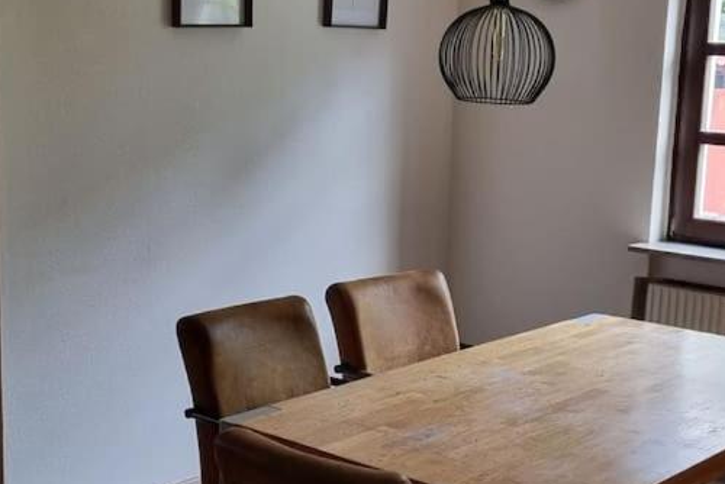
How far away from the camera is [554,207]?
4842 mm

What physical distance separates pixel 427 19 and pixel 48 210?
1.88m

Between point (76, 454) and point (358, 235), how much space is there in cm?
145

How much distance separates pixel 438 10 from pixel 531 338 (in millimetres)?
1845

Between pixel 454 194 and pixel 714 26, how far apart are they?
123 centimetres

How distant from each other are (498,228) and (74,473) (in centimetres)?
202

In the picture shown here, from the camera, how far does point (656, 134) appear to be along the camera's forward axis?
4560 millimetres

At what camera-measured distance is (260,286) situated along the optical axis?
4.34 m

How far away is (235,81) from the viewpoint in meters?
4.11

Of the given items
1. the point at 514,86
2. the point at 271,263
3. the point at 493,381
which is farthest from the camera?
the point at 271,263

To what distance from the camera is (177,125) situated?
12.9ft

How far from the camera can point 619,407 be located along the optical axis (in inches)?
111

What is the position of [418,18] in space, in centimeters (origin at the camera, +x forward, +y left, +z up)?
(484, -22, 86)

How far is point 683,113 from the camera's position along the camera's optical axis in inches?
181

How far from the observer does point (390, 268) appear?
4937mm

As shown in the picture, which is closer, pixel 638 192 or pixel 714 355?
pixel 714 355

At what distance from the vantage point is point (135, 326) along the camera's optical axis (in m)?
3.92

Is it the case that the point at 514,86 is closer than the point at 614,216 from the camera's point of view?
Yes

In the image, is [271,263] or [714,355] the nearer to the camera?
[714,355]

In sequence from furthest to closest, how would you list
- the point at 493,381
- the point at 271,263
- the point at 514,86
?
the point at 271,263, the point at 514,86, the point at 493,381

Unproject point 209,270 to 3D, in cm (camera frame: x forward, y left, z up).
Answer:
(413, 51, -9)

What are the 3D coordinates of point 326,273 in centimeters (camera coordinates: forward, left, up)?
(462, 13, -12)

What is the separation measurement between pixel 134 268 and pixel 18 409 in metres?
0.57
